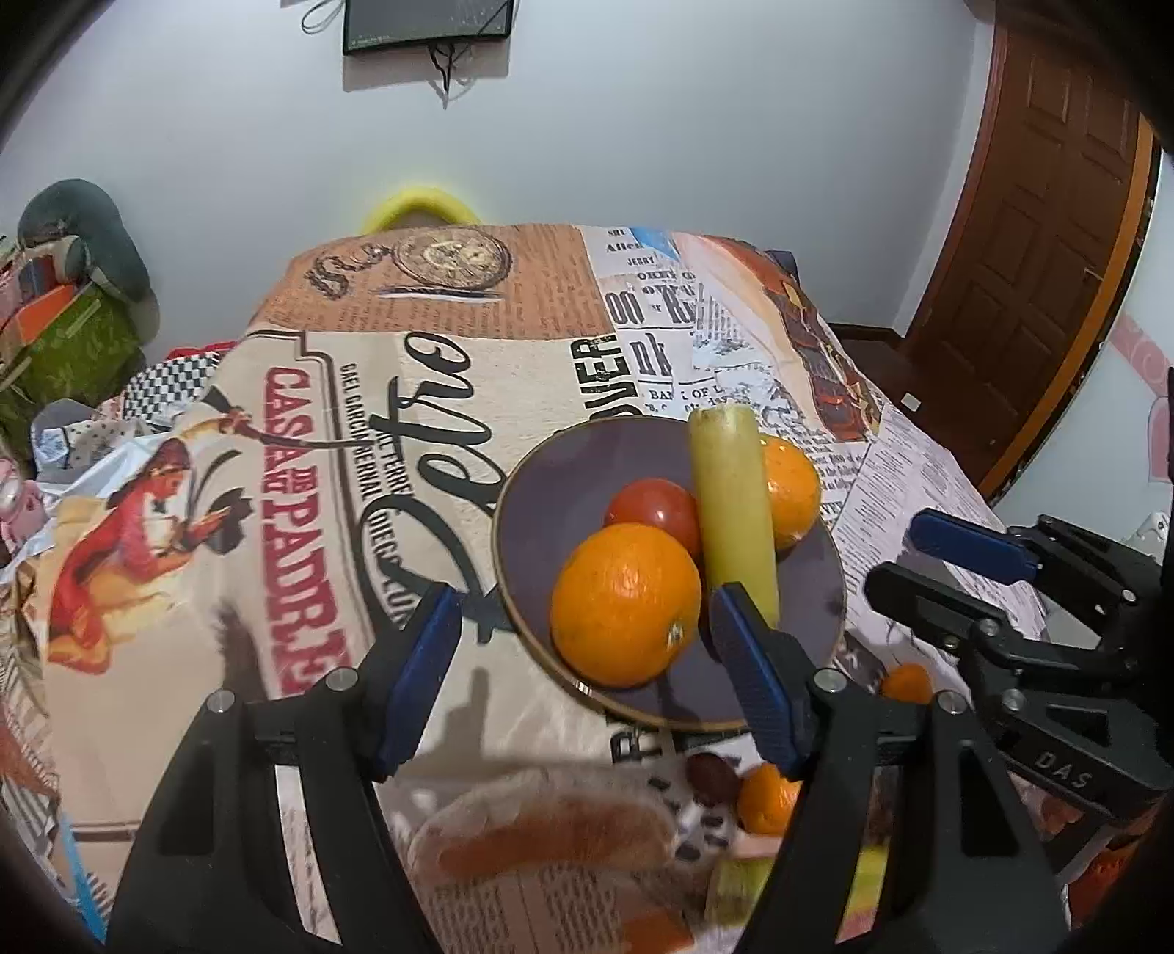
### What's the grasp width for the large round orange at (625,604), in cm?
The real width of the large round orange at (625,604) is roughly 6.2 cm.

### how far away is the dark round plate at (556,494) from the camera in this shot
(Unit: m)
In camera coordinates, the dark round plate at (556,494) has a depth of 0.239 m.

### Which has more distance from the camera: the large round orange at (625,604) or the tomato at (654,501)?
Of the pair the tomato at (654,501) and the large round orange at (625,604), the one farther out is the tomato.

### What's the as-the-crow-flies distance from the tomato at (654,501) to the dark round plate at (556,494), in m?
A string stretched from the tomato at (654,501) to the dark round plate at (556,494) would measure 0.058 m.

